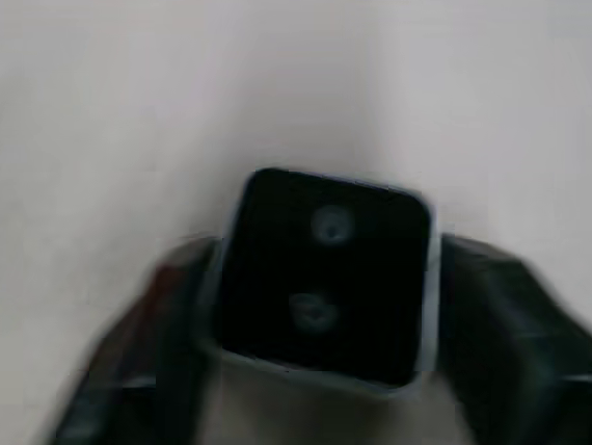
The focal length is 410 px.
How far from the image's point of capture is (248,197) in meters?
0.09

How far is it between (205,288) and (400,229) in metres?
0.04

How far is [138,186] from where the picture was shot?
0.384 feet

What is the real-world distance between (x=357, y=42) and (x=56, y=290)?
0.401 ft

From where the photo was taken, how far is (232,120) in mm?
128

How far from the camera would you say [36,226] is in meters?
0.11

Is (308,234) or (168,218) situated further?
(168,218)

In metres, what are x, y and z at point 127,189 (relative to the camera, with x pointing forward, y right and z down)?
(0.117, -0.048, -0.009)

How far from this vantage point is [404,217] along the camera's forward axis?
0.09 metres

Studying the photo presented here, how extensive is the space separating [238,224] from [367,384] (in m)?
0.04

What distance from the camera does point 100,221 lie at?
11.2 centimetres

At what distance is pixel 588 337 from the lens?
0.206 ft

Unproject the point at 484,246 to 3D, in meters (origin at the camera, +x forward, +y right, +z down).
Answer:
(0.082, 0.037, 0.005)

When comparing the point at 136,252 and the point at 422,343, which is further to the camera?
the point at 136,252

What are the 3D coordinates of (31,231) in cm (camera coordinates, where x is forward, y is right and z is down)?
(11.1, -7.3, 0.2)

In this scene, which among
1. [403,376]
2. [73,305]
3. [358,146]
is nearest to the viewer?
[403,376]

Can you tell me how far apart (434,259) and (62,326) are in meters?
0.09

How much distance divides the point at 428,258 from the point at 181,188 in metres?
0.07

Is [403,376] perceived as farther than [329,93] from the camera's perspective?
No

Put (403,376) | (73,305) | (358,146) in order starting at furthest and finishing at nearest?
(358,146), (73,305), (403,376)

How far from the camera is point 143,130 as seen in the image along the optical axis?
0.13 meters

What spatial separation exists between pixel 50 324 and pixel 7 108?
8.0cm

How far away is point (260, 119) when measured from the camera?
128 millimetres
